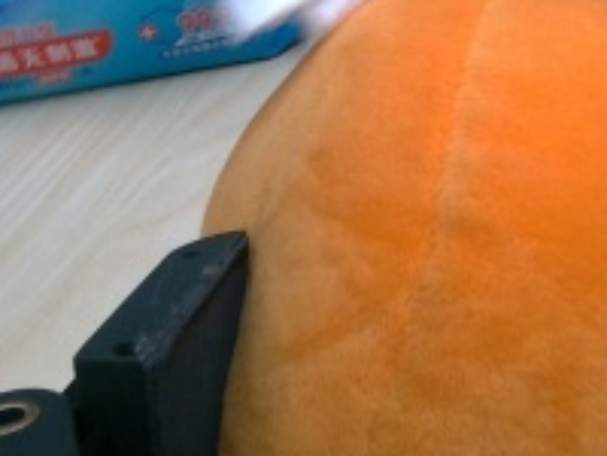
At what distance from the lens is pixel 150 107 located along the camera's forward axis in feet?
0.913

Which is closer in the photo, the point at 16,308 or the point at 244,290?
the point at 244,290

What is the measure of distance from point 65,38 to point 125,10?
0.083ft

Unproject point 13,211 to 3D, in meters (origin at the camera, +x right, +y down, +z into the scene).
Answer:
(-0.100, -0.006, 0.249)

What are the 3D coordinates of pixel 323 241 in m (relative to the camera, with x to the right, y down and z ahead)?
(0.003, 0.002, 0.078)

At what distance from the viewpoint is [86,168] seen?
0.259 m

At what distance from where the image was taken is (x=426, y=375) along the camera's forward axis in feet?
0.222

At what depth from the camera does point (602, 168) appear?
0.229 ft

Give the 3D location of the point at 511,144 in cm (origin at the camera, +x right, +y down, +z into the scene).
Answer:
(2.3, -0.9, 7.1)

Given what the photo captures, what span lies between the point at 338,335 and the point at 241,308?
1.9 centimetres

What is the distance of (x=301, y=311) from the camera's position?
0.257 feet

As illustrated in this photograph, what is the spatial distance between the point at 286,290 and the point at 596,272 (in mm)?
36

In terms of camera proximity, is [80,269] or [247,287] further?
[80,269]

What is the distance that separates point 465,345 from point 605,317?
0.59 inches

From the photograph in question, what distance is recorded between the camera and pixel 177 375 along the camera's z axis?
0.234 ft

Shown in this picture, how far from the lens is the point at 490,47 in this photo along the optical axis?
76 millimetres

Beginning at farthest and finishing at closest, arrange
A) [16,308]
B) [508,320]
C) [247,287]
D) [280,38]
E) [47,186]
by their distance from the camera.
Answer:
[280,38] → [47,186] → [16,308] → [247,287] → [508,320]

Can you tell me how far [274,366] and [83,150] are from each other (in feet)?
0.683

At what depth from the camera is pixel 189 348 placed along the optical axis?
2.90 inches

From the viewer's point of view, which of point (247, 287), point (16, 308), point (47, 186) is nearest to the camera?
point (247, 287)

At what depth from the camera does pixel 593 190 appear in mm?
69

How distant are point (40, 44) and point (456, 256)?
0.237 m

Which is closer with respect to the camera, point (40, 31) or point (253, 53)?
point (40, 31)
